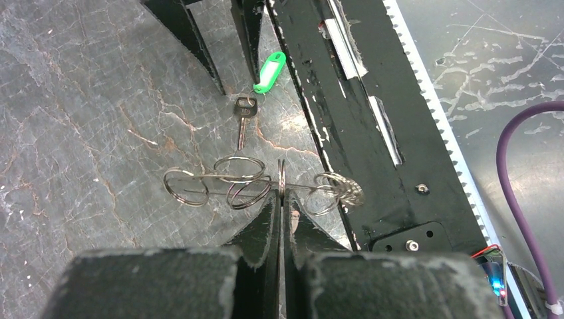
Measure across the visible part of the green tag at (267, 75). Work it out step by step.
Physical size ≈ 5.0 cm
Opposite edges: (258, 93), (280, 51)
Apparent size = √((280 − 258)² + (93 − 51)²) = 47 px
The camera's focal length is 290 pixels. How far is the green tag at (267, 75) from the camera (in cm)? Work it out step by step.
Distance from the camera = focal length × physical size ÷ apparent size = 290 × 5.0 ÷ 47 = 30.9 cm
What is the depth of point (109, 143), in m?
0.28
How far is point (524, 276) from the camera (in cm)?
25.8
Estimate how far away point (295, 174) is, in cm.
27.5
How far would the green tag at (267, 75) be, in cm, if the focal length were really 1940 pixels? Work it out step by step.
Distance from the camera = focal length × physical size ÷ apparent size = 1940 × 5.0 ÷ 47 = 206.4 cm
